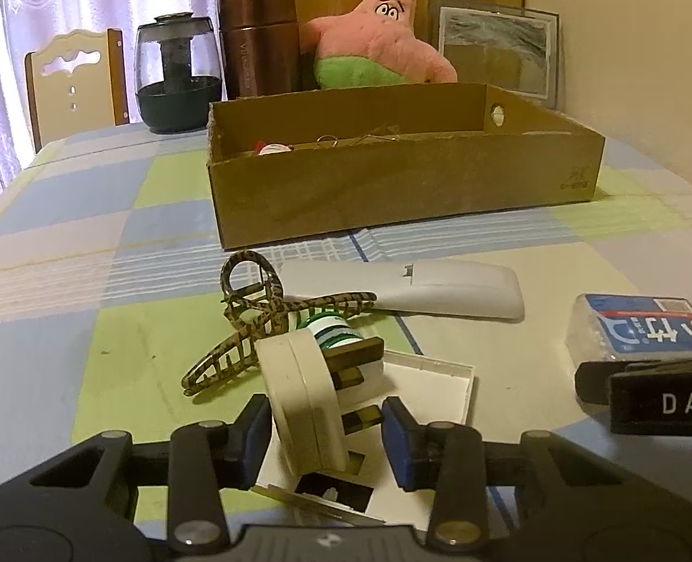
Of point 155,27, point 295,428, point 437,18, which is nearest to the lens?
point 295,428

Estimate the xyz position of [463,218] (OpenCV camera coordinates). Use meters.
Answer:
(0.092, -0.049, 0.338)

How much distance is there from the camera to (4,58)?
3.371ft

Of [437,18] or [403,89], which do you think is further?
[437,18]

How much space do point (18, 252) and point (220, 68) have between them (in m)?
0.395

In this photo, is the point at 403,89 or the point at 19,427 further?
the point at 403,89

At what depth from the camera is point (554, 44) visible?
59.5 centimetres

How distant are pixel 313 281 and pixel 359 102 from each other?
0.983ft

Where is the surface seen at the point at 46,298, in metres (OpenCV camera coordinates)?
(-0.205, 0.010, 0.255)

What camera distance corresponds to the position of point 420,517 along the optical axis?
0.145m

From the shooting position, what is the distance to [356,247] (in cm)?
30.8

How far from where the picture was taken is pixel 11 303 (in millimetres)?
250

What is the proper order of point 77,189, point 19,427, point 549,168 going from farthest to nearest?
1. point 77,189
2. point 549,168
3. point 19,427

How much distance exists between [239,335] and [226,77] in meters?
0.498

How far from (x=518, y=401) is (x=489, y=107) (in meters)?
0.428

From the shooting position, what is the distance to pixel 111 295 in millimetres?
258

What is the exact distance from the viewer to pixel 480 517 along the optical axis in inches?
2.50

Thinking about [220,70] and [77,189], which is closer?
[77,189]

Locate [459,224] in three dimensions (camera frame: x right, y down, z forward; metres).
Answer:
(0.086, -0.043, 0.329)

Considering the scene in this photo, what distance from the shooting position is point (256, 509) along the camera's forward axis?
14.9 cm

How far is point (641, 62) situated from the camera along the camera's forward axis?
46.7 cm

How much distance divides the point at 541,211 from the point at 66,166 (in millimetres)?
543

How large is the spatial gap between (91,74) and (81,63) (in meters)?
0.051
